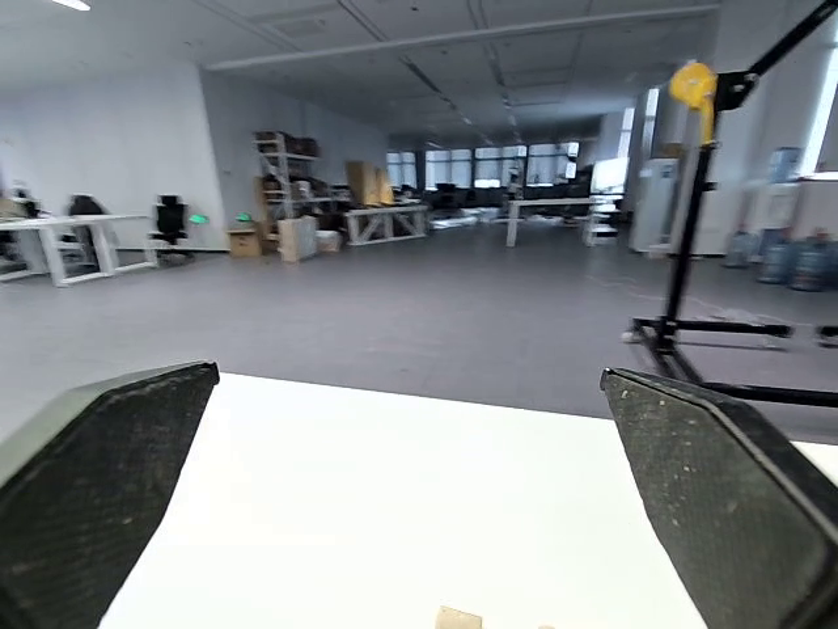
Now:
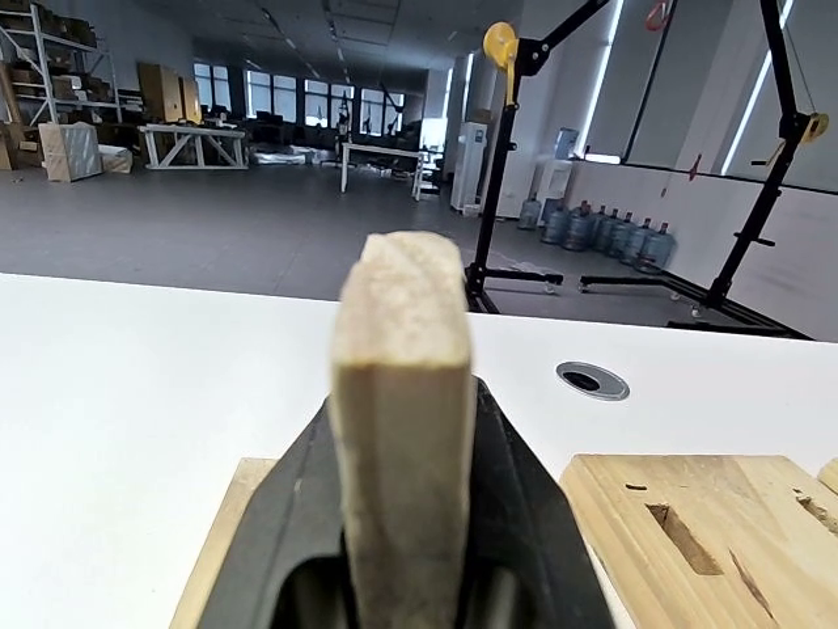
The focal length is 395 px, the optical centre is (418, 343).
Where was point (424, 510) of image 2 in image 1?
out of view
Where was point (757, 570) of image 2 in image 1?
out of view
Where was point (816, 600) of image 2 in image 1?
out of view
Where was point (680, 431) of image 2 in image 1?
out of view
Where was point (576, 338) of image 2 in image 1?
hidden
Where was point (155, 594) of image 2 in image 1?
out of view
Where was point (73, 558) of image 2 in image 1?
out of view
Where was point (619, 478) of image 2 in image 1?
out of view
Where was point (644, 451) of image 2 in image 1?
out of view
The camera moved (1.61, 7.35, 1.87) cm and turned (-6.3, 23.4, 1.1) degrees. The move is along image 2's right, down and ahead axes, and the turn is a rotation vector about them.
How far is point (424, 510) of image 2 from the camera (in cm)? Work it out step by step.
In image 1: out of view, so can't triangulate
Estimated depth ≈ 5.4 cm
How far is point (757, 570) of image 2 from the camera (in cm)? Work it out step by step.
In image 1: out of view, so can't triangulate
Estimated depth ≈ 16.3 cm
